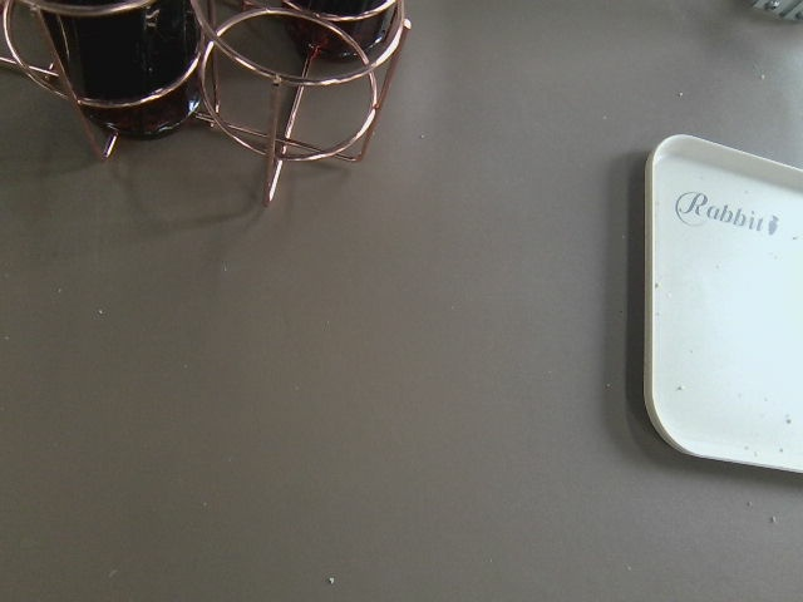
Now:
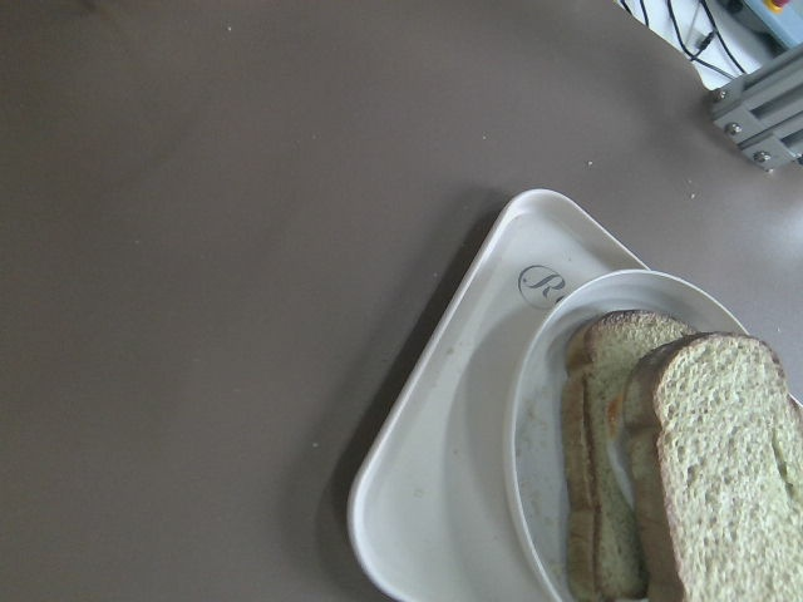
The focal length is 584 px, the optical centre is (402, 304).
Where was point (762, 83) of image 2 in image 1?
out of view
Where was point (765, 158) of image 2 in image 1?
out of view
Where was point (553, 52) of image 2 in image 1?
out of view
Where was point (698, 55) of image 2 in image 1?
out of view
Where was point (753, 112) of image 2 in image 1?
out of view
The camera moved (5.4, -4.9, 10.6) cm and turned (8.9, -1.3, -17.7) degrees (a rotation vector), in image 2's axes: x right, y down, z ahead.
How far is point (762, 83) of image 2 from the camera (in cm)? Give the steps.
Match in image 1: out of view, so can't triangulate
Depth ≈ 38.6 cm
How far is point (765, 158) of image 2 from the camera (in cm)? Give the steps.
Match in image 1: out of view, so can't triangulate
Depth ≈ 41.6 cm
